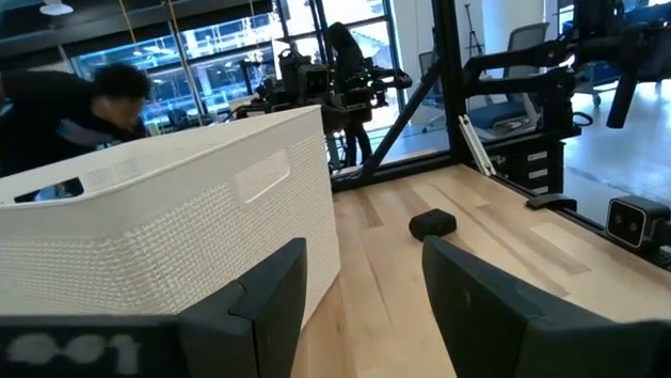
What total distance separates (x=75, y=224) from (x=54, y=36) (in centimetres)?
527.2

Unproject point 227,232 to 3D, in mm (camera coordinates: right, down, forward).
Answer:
(-82, 33, 262)

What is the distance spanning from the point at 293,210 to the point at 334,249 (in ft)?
0.38

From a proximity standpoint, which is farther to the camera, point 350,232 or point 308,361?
point 350,232

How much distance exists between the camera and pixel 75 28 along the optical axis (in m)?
4.01

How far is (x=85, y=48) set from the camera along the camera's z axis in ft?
13.49

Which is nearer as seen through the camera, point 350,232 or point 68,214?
point 68,214

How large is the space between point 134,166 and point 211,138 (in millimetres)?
164

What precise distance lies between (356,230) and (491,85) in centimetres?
56.7

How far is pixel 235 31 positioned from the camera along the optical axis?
416.9 cm

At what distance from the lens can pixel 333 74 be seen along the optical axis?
2.073ft

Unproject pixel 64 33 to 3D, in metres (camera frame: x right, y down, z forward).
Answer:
(-3.171, -1.815, 4.026)

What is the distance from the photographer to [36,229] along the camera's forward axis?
197 millimetres

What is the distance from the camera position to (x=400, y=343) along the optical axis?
0.33 m

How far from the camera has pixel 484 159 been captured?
702mm

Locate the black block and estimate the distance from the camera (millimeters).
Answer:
(432, 223), 498 millimeters

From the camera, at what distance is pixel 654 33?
26.47 inches

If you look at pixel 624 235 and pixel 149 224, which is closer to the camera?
pixel 149 224
